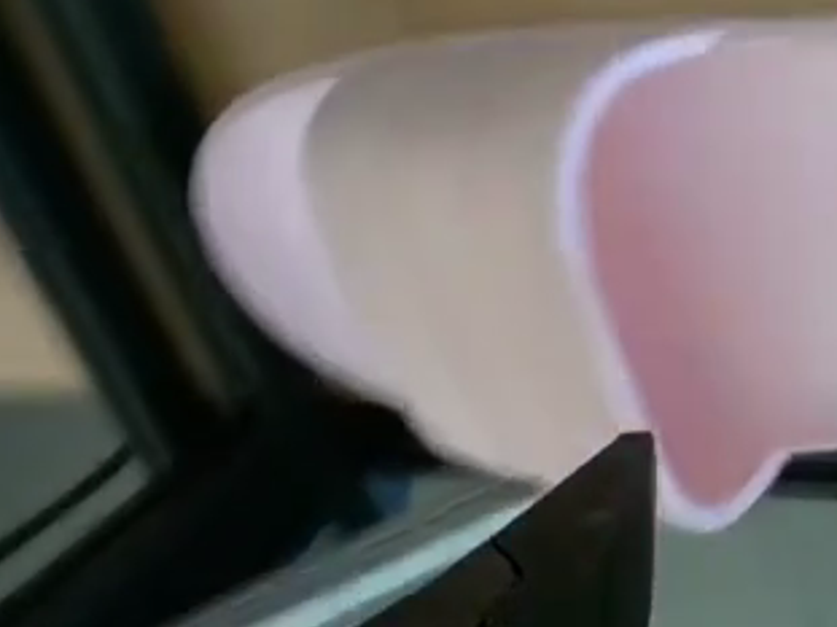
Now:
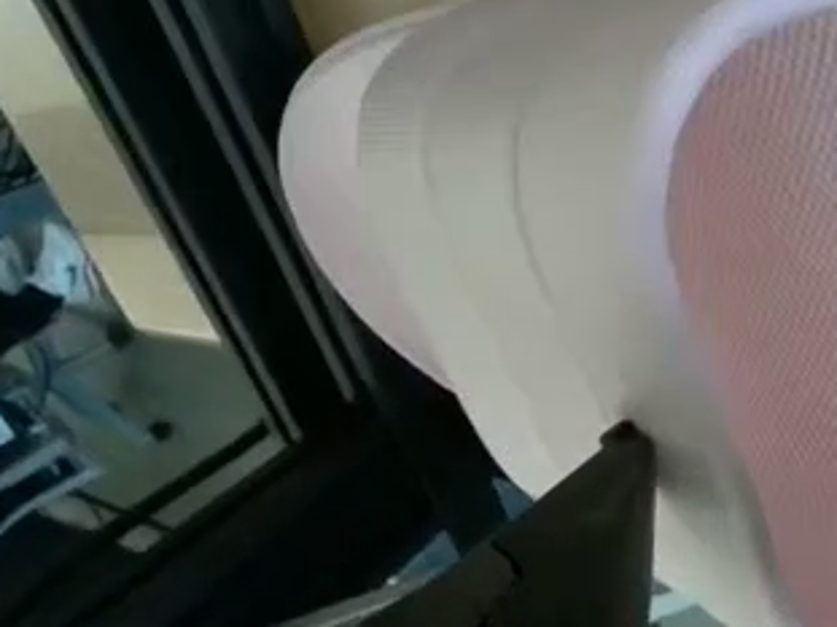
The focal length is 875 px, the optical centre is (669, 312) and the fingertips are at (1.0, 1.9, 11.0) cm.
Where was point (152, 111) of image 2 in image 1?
[38, 158]
